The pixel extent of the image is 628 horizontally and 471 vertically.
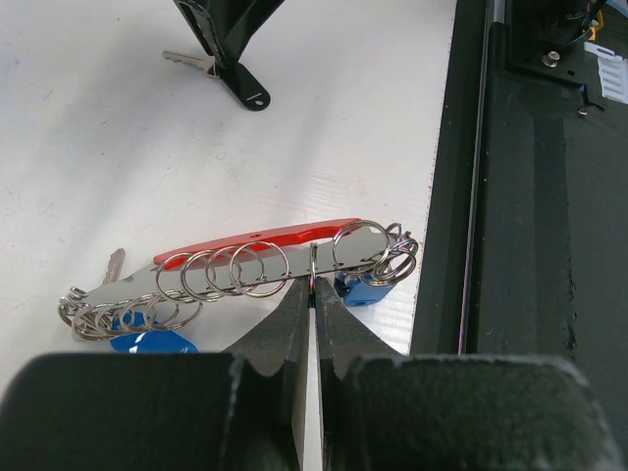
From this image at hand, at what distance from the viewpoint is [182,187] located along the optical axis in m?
0.241

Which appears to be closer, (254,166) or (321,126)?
(254,166)

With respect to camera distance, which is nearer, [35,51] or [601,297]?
[601,297]

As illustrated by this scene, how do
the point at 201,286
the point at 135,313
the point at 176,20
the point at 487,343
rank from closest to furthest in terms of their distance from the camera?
1. the point at 201,286
2. the point at 135,313
3. the point at 487,343
4. the point at 176,20

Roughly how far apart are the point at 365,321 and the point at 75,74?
25.8 cm

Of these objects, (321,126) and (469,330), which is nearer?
(469,330)

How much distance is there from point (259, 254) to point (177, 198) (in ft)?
0.327

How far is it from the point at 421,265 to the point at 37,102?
27.2cm

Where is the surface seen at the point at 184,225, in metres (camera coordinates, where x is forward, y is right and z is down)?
(0.231, -0.079, -0.010)

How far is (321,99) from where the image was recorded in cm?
28.5

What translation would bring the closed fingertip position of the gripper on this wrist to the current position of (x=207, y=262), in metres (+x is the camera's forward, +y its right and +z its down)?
(0.014, -0.045, -0.008)

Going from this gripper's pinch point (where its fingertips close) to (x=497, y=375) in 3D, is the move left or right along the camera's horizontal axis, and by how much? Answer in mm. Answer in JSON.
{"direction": "right", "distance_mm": 17}

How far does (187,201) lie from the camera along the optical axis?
238 mm

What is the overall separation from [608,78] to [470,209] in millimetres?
209

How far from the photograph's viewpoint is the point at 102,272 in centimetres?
21.4

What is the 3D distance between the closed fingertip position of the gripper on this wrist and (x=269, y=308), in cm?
7.7

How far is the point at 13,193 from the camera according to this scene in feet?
0.737

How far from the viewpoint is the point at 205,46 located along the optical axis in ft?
0.830

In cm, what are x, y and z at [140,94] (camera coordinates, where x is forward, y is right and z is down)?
(26.5, -12.2, -10.2)

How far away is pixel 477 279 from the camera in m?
0.244

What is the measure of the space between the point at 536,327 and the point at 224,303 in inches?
7.39

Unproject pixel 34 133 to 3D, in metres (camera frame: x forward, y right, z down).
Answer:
(0.242, -0.179, -0.069)

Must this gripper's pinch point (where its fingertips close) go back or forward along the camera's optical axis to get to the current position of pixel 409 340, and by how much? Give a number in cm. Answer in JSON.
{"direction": "forward", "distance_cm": 7.4}

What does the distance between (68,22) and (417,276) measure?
12.22 inches

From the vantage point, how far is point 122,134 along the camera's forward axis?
0.250m

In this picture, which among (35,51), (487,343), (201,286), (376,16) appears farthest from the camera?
(376,16)

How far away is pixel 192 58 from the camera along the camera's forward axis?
282mm
